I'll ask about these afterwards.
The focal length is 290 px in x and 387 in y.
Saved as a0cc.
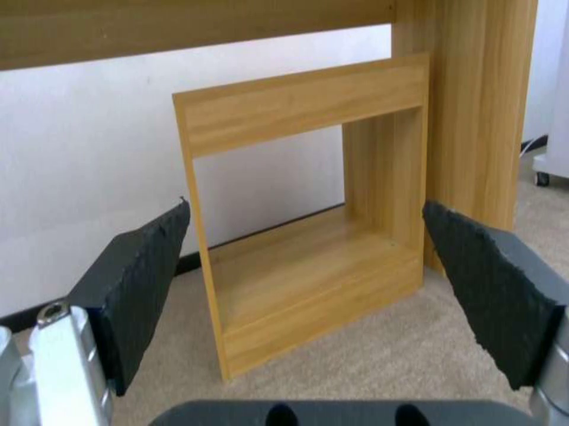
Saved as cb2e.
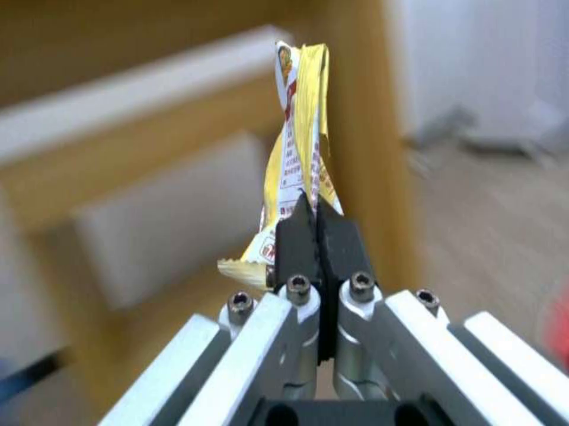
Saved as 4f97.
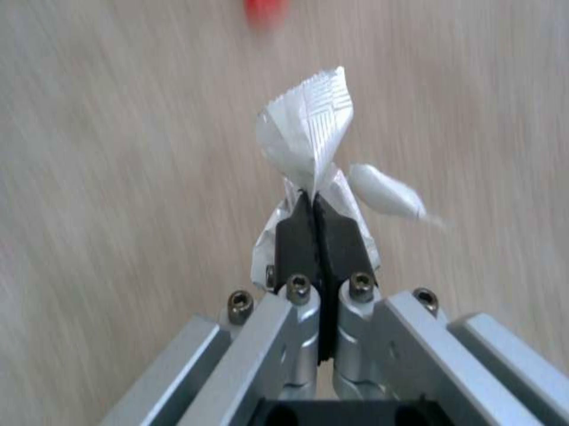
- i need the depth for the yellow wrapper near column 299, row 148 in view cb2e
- The camera is 151 millimetres from the yellow wrapper near column 299, row 148 in view cb2e.
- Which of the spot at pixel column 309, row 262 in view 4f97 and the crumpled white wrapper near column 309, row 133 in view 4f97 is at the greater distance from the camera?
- The crumpled white wrapper near column 309, row 133 in view 4f97.
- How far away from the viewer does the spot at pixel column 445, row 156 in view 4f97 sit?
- The spot at pixel column 445, row 156 in view 4f97 sits about 295 millimetres away.
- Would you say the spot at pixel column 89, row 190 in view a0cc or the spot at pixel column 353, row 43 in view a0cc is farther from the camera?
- The spot at pixel column 353, row 43 in view a0cc is further away.
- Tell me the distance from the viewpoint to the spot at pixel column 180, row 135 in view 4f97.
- I'd estimate 314 millimetres.
